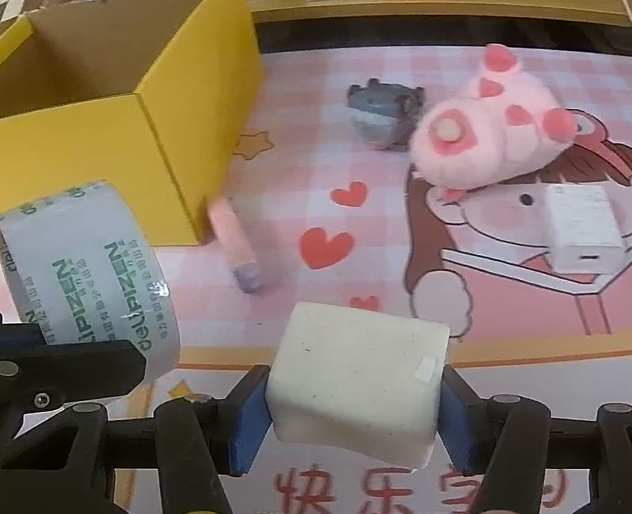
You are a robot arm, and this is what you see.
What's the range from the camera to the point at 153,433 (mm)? 89 mm
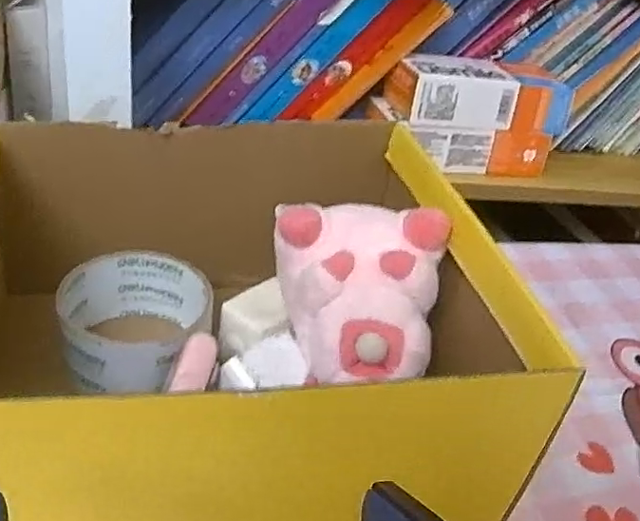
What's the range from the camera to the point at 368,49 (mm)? 532 mm
